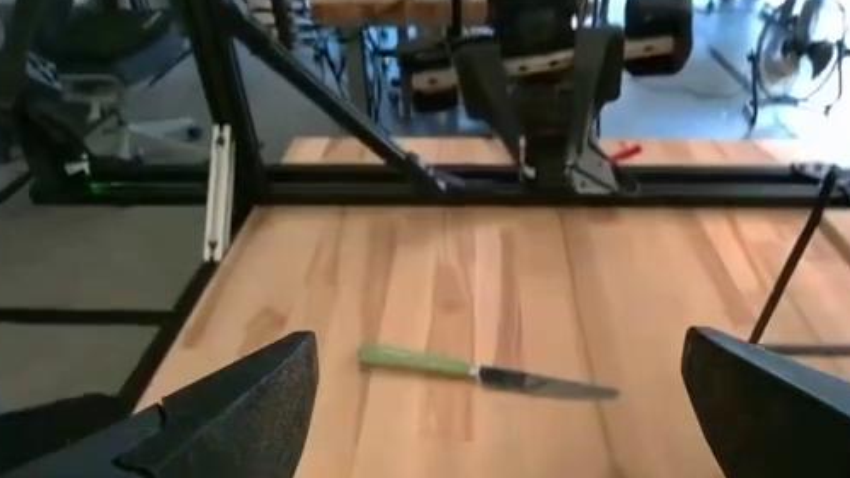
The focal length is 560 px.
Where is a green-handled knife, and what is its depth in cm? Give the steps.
Location: (496, 378)
Endpoints: (359, 352), (608, 398)
Span in pixels = sqrt((608 - 359)**2 + (398 - 352)**2) = 253 px
True span ~ 21.3 cm
Distance = focal length * true span / span in pixels = 560 * 21.3 / 253 = 47.1 cm
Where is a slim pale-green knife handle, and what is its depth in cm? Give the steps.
Location: (375, 354)
Endpoints: (359, 352), (471, 367)
Span in pixels = sqrt((471 - 359)**2 + (367 - 352)**2) = 113 px
True span ~ 9.7 cm
Distance = focal length * true span / span in pixels = 560 * 9.7 / 113 = 48.1 cm
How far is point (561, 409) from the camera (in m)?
0.441
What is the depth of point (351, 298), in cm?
54.5
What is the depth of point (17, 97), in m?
0.594
